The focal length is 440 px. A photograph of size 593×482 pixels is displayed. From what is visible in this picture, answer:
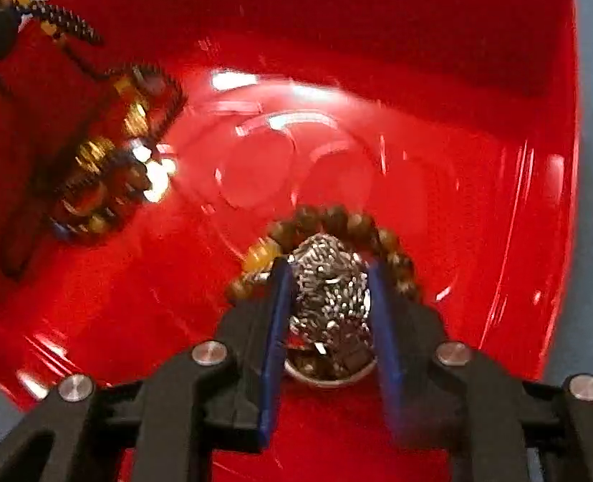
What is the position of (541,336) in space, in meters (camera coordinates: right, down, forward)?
(0.061, 0.027, 0.099)

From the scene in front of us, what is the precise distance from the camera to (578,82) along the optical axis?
118mm

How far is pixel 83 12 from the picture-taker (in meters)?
0.200

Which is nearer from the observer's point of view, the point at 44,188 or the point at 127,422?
the point at 127,422

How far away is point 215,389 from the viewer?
78mm

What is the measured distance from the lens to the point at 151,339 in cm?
17.8

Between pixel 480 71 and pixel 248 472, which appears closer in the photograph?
pixel 248 472

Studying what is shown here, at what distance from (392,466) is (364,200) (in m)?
0.110

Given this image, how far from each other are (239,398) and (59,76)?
207 millimetres

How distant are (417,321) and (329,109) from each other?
13.9cm

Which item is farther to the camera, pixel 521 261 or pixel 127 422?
pixel 521 261

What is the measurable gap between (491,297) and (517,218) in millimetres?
37

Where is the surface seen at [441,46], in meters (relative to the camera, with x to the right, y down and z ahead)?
(0.076, -0.100, 0.205)

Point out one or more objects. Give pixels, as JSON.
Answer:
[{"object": "brown bead bracelet", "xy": [328, 217]}, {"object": "necklace", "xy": [99, 155]}]

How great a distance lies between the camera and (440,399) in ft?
0.242

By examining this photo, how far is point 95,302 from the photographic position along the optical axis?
18.8 cm

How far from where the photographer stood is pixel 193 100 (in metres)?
0.222

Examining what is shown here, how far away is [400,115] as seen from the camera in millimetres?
200
